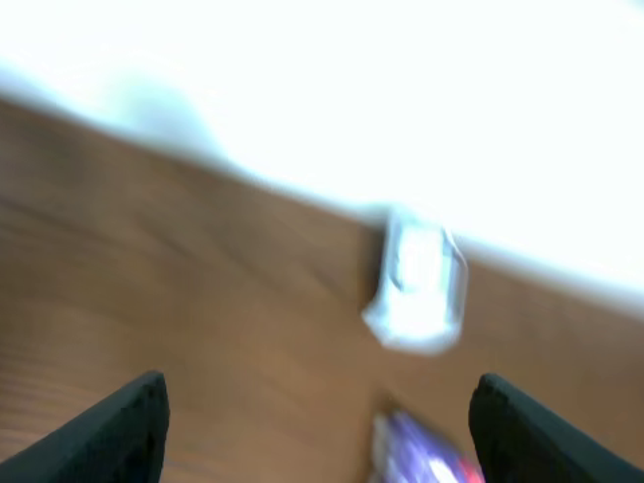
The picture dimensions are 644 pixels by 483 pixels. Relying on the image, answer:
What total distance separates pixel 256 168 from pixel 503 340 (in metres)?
0.426

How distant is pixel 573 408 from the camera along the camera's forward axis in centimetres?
62.8

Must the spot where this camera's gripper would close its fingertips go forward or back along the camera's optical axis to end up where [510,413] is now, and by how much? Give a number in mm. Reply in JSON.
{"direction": "back", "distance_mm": 19}

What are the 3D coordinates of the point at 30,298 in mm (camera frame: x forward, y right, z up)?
(400, -272, -53)

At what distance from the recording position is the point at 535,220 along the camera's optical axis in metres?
0.557

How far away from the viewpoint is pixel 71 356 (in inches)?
15.48

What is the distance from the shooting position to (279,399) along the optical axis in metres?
0.456

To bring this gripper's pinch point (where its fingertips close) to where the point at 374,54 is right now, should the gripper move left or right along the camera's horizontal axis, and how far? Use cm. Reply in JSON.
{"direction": "right", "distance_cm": 4.8}

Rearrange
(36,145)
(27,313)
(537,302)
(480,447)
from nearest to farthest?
1. (480,447)
2. (27,313)
3. (36,145)
4. (537,302)

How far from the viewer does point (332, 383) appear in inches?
19.25

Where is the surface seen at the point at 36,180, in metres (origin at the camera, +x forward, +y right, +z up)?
(0.452, -0.300, 0.064)

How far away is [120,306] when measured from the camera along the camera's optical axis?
430 millimetres

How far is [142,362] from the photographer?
41.6 centimetres

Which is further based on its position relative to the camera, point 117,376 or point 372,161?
point 372,161

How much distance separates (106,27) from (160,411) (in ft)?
1.303

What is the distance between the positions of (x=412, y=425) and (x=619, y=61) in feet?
1.365

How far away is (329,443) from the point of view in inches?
17.99

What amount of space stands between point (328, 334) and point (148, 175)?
283 millimetres

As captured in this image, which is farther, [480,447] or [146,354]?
[146,354]

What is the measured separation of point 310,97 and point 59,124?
296mm

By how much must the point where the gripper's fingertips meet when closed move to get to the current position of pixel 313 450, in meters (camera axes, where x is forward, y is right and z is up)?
(0.351, -0.007, -0.181)

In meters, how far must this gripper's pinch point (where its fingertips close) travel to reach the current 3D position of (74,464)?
0.048

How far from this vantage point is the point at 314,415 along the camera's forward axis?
0.464 m

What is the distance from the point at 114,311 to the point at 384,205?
0.335 metres

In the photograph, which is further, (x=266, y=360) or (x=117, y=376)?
(x=266, y=360)

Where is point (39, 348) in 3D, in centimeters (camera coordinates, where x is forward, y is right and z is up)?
(38.5, -25.4, -9.6)

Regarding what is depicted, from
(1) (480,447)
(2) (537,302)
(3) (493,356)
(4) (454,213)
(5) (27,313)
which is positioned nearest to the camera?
(1) (480,447)
